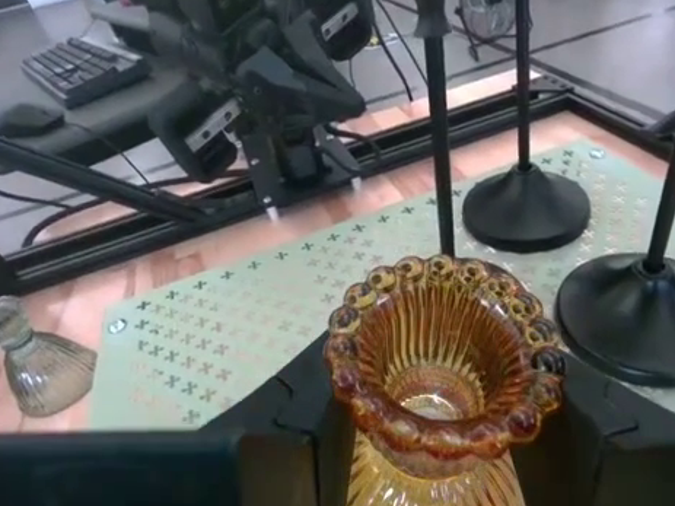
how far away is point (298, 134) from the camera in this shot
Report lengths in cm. about 54.9 cm
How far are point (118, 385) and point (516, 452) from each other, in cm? about 20.0 cm
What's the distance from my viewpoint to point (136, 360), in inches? about 9.4 in
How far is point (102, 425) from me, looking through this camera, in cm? about 21.3 cm
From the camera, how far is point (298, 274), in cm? about 26.1 cm
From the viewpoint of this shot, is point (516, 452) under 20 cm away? yes
